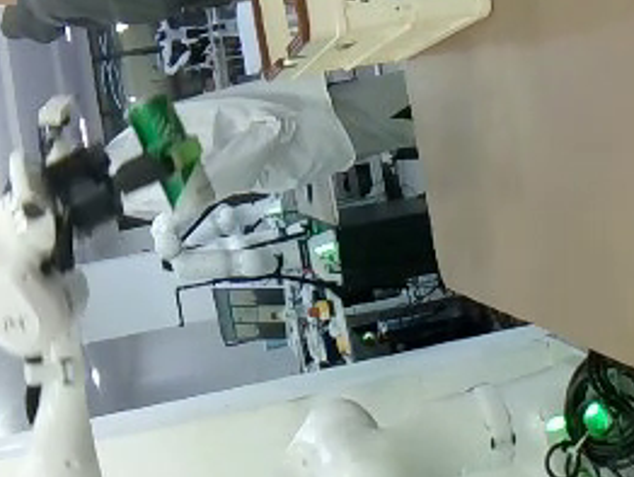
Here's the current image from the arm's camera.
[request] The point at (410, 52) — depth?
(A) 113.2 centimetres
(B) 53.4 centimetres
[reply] (A) 113.2 centimetres
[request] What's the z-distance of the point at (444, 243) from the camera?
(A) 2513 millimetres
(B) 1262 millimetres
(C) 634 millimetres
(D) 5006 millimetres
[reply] (B) 1262 millimetres
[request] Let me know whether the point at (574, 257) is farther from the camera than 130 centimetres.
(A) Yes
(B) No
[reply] (B) No
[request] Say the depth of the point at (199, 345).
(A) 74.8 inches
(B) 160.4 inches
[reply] (B) 160.4 inches
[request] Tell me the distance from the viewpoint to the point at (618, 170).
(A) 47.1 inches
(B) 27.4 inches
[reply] (B) 27.4 inches
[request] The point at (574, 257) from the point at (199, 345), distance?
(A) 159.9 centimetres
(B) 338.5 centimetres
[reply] (B) 338.5 centimetres
